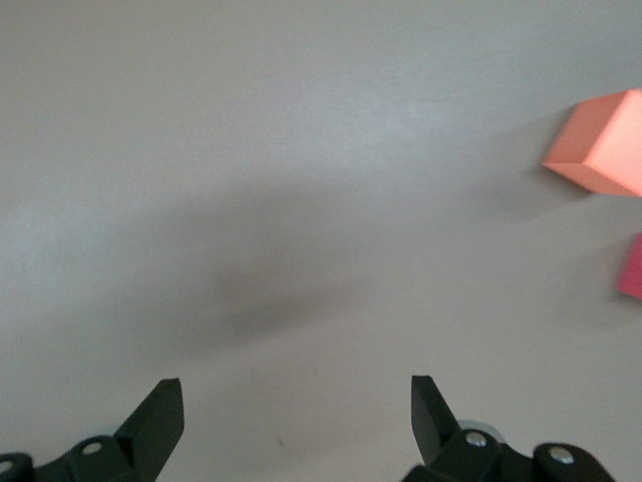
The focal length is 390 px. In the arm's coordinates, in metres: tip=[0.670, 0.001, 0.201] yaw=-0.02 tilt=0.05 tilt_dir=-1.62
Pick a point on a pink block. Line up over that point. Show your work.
Pink block: pixel (627, 278)
Going straight down, the gripper lands at: (310, 268)
Error right in the image ≈ 0.303 m
Error up in the image ≈ -0.014 m
Image right, in the arm's axes = (cos(yaw), sin(yaw)) = (cos(-0.02), sin(-0.02)) = (1.000, -0.020)
Image up, in the arm's axes = (-sin(yaw), cos(yaw)) = (0.020, 1.000)
Move = error right * image right + error up * image up = 0.303 * (1.000, -0.020) + (-0.014) * (0.020, 1.000) = (0.303, -0.020) m
Goal = tip + move = (0.670, 0.001) + (0.303, -0.020) = (0.973, -0.019) m
Length of the move = sqrt(0.303^2 + (-0.020)^2) = 0.304 m
Lined up already (within 0.02 m)? 0.304 >= 0.02, so no
